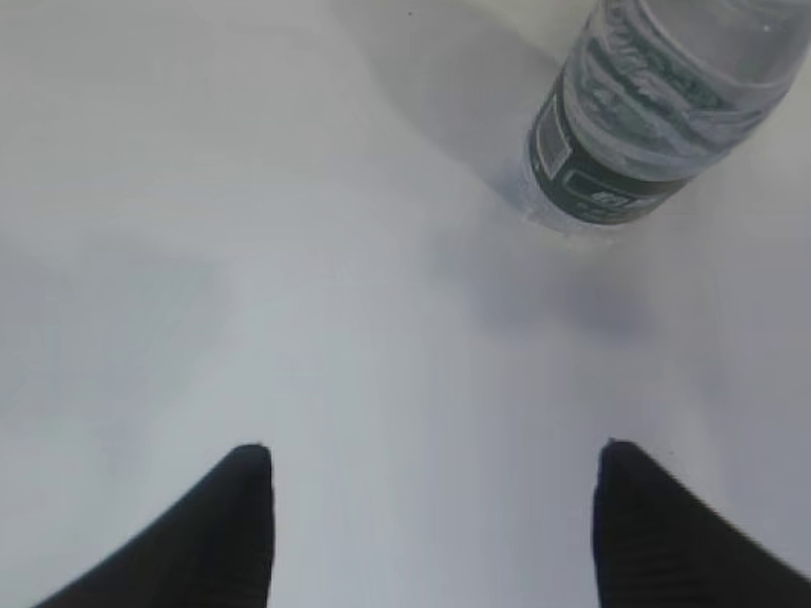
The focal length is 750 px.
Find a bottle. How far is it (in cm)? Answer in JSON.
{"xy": [689, 49], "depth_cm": 18.0}
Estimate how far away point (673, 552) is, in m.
0.09
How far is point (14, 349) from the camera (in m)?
0.28
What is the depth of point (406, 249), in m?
0.29
